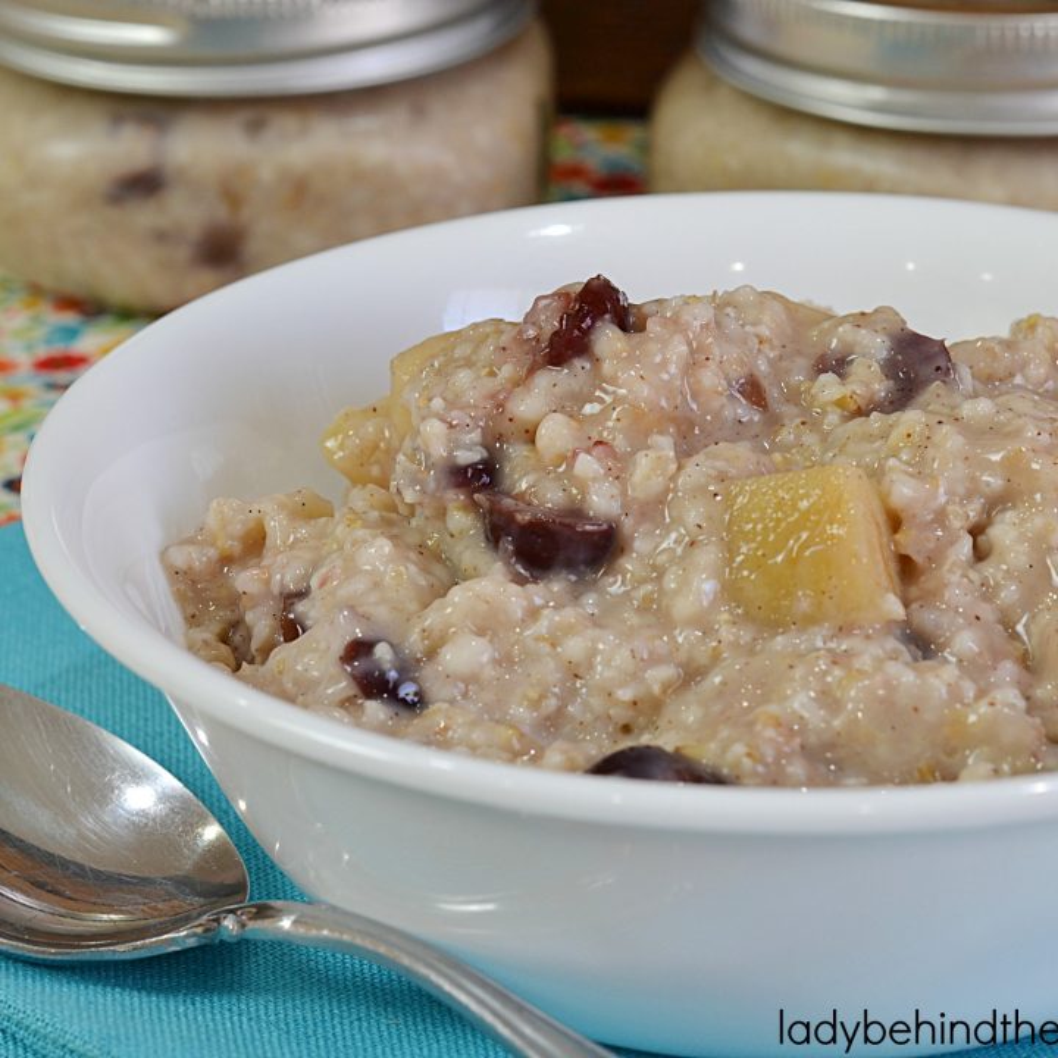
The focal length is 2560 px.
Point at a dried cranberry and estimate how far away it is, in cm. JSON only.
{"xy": [545, 537], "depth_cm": 26.0}
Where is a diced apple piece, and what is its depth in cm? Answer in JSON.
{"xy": [811, 548], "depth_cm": 24.7}
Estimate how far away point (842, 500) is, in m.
0.249
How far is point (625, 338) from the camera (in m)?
0.273
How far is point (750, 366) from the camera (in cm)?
27.6
